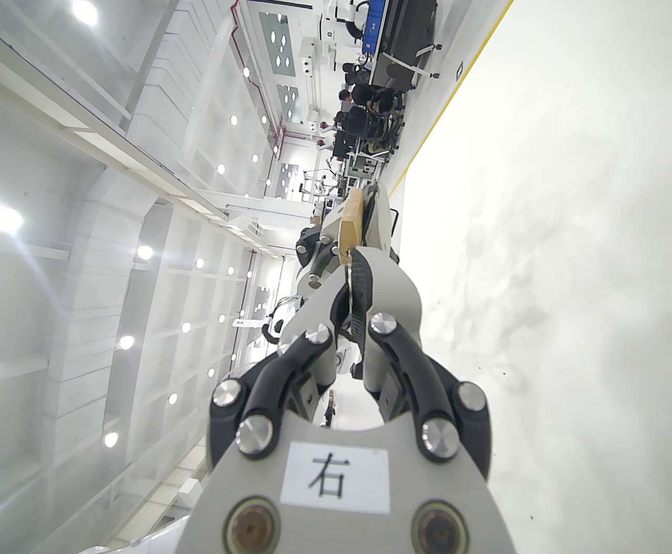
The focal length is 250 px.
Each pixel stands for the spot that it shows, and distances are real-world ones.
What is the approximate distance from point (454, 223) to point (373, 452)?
0.39 meters

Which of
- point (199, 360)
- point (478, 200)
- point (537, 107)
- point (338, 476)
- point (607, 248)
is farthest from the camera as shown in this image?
point (199, 360)

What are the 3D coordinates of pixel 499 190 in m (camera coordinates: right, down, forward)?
(0.186, -0.088, 0.294)

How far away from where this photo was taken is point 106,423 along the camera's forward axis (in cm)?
398.6

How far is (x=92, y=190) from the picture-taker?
346.7cm

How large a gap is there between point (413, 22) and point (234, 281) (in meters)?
6.53

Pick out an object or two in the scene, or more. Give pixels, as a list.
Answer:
- thin silvery key (349, 286)

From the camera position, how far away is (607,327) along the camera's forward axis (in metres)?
0.16

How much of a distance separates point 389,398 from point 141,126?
5.08 metres

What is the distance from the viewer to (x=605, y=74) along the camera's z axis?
16.9cm

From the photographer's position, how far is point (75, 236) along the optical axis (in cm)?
333.3

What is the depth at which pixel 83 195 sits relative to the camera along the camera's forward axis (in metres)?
3.44

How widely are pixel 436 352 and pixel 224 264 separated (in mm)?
7022

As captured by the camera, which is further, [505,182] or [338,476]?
[505,182]

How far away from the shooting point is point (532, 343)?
22.2 centimetres

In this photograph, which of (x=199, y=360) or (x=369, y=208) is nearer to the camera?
(x=369, y=208)

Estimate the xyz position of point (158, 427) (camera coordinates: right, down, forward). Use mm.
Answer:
(-3979, 3528, 5046)

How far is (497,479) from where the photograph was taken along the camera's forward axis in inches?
9.08
